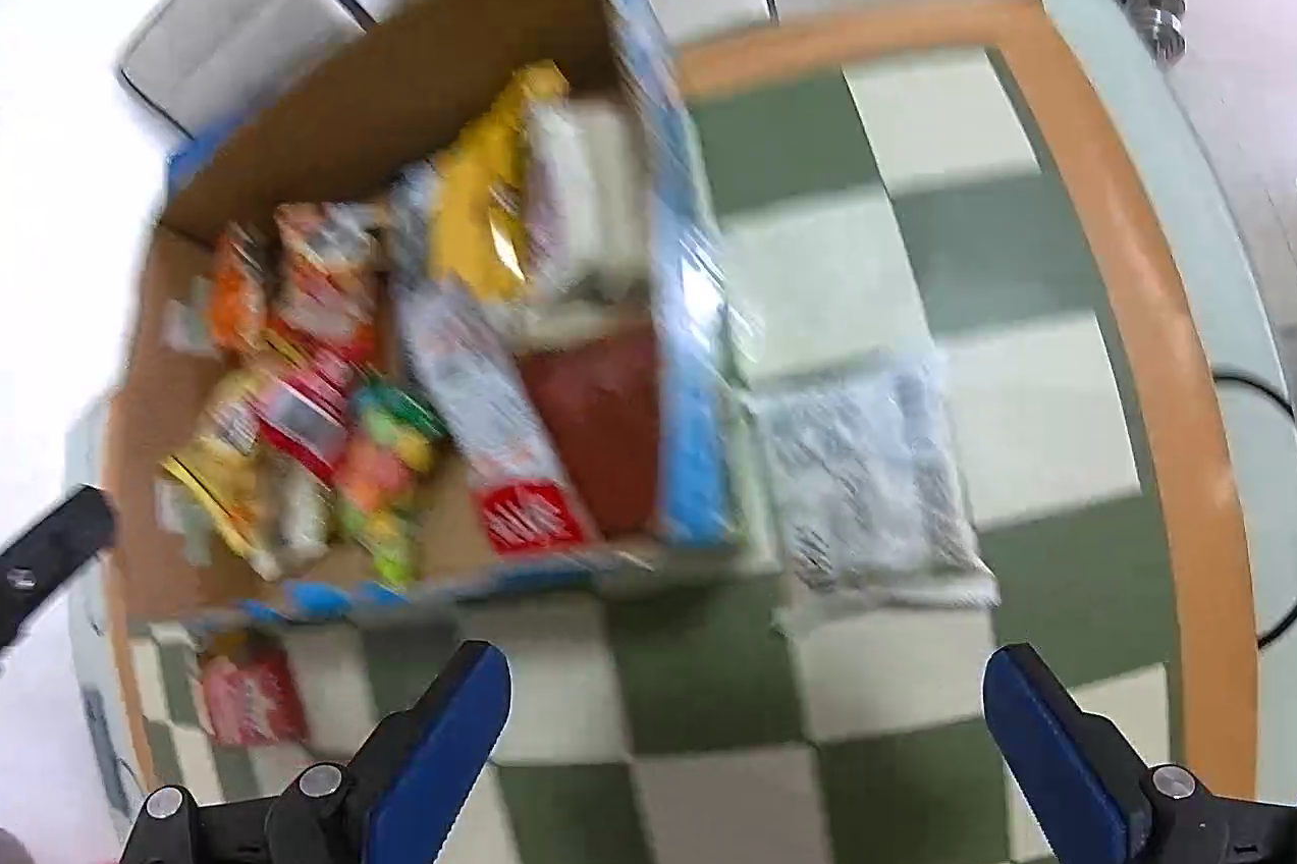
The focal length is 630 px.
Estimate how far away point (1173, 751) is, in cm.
19.8
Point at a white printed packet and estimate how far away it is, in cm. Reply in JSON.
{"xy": [859, 446], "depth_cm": 22.0}
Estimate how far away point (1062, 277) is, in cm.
22.6
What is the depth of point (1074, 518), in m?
0.22
